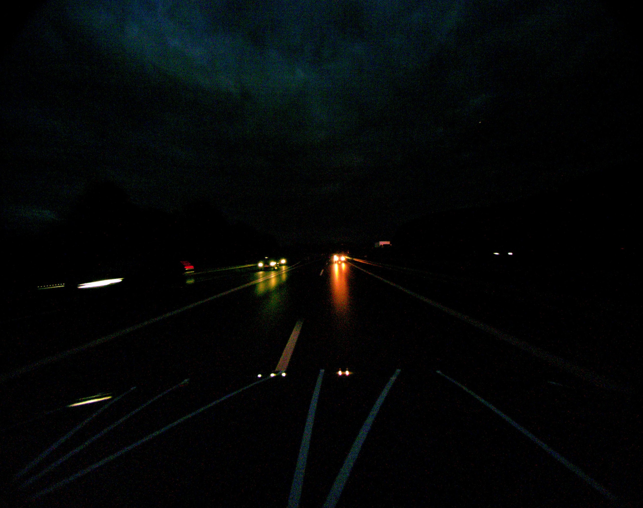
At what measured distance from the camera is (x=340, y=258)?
44.6 metres

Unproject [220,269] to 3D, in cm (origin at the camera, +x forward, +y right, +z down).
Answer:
(2153, -979, 128)

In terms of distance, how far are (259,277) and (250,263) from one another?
21186 mm

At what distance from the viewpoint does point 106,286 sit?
21.3 feet

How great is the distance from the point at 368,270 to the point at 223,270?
13954mm

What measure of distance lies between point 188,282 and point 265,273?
1027cm

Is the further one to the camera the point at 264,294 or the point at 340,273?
the point at 340,273

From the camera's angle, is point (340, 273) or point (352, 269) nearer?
point (340, 273)

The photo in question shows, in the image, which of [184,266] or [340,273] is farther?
[340,273]

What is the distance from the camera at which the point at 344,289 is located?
10.6 metres

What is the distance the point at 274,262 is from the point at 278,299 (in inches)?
718

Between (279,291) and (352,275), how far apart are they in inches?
285

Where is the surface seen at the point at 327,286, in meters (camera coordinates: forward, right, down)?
(11.54, 0.25, 1.54)

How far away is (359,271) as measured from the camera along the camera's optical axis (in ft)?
65.0

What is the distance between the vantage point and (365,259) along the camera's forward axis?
27.5 m

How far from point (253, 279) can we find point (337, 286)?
741 centimetres

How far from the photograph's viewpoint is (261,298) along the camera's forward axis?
348 inches

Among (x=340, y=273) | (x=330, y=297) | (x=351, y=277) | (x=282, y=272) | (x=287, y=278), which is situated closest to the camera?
(x=330, y=297)

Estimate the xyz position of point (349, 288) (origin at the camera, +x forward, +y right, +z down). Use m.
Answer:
(10.79, 1.28, 1.52)

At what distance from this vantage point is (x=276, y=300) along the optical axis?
333 inches

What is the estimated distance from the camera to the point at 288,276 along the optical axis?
17703mm

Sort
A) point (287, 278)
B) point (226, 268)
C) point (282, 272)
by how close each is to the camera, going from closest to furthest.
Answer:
point (287, 278), point (282, 272), point (226, 268)

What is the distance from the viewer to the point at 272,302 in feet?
26.2
